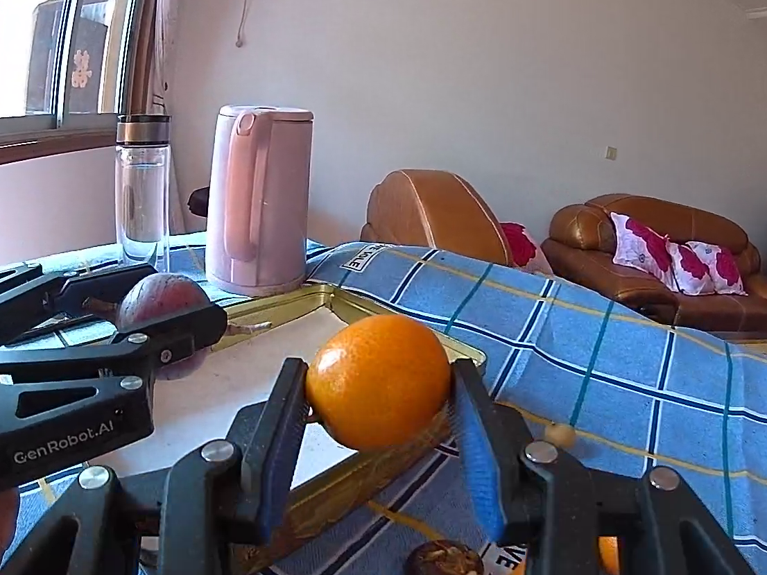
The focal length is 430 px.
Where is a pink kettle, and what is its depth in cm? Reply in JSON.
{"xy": [264, 146], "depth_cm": 44.2}
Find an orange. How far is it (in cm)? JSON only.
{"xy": [379, 381], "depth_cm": 10.0}
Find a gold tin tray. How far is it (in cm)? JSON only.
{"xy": [322, 500], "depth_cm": 19.2}
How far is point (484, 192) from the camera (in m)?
2.631
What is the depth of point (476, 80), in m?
2.425
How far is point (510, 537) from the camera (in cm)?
5.9
